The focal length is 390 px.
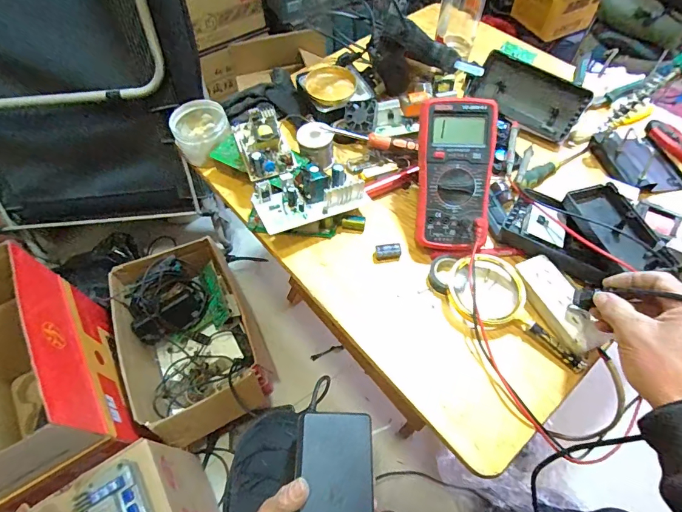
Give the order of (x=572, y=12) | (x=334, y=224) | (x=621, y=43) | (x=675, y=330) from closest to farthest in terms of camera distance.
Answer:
1. (x=675, y=330)
2. (x=334, y=224)
3. (x=621, y=43)
4. (x=572, y=12)

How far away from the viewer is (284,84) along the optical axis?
69.3cm

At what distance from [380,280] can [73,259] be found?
1.000 meters

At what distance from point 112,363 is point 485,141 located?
823 mm

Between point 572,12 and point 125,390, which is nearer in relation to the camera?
point 125,390

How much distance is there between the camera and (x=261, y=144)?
55.2 cm

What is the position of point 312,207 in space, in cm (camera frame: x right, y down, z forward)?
(-3.7, -6.5, 51.8)

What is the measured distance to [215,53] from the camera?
1.156m

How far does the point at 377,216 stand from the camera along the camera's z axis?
0.543 meters

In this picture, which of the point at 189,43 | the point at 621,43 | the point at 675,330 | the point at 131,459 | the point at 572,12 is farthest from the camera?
the point at 572,12

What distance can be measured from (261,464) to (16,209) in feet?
2.887

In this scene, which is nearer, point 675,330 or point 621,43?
point 675,330

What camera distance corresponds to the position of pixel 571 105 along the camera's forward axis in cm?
59.4

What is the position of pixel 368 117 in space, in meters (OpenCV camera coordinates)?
(0.041, -0.212, 0.600)

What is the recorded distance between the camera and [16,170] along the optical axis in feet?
2.877

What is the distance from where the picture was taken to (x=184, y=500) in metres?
0.669

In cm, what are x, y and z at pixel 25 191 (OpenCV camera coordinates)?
(-73.6, -15.1, 91.4)

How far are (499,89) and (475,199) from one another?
274 mm

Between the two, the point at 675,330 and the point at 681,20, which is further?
the point at 681,20

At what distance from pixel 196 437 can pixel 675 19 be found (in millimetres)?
1523

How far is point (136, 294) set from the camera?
91.4 centimetres

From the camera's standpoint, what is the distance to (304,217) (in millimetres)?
509

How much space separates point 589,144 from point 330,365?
72.3 centimetres
